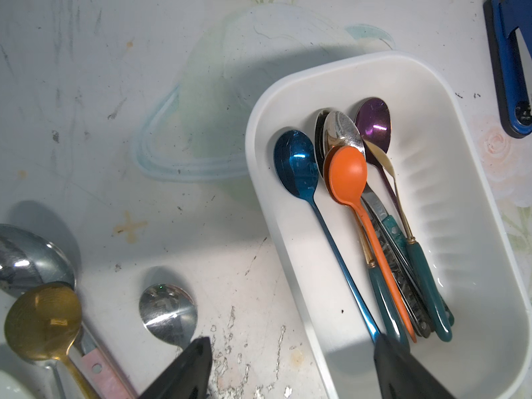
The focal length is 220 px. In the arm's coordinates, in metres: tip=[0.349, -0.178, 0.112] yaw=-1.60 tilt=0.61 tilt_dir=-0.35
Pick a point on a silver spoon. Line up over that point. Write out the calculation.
Silver spoon: at (168, 311)
Where the gripper would land: (268, 286)
Error right in the image ≈ -0.073 m
Error up in the image ≈ -0.009 m
Image right, in the arm's axes = (cos(yaw), sin(yaw)) = (cos(-1.60), sin(-1.60)) = (-0.029, -1.000)
Image up, in the arm's axes = (-sin(yaw), cos(yaw)) = (1.000, -0.029)
Move = error right · image right + error up · image up = -0.073 · (-0.029, -1.000) + (-0.009) · (1.000, -0.029) = (-0.007, 0.073) m
Target = tip + move = (0.349, -0.178) + (-0.007, 0.073) = (0.342, -0.105) m
Distance to move = √((-0.007)² + 0.073²) = 0.073 m
Lined up before moving (within 0.02 m)? 0.073 ≥ 0.02, so no
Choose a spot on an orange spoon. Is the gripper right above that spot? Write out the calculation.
Orange spoon: at (345, 171)
Where the gripper would land: (268, 286)
Error right in the image ≈ 0.059 m
Error up in the image ≈ 0.090 m
Image right, in the arm's axes = (cos(yaw), sin(yaw)) = (cos(-1.60), sin(-1.60)) = (-0.029, -1.000)
Image up, in the arm's axes = (-sin(yaw), cos(yaw)) = (1.000, -0.029)
Move = error right · image right + error up · image up = 0.059 · (-0.029, -1.000) + 0.090 · (1.000, -0.029) = (0.088, -0.062) m
Target = tip + move = (0.349, -0.178) + (0.088, -0.062) = (0.437, -0.240) m
Distance to move = √(0.088² + (-0.062)²) = 0.108 m
Lined up (within 0.02 m)? 0.108 ≥ 0.02, so no
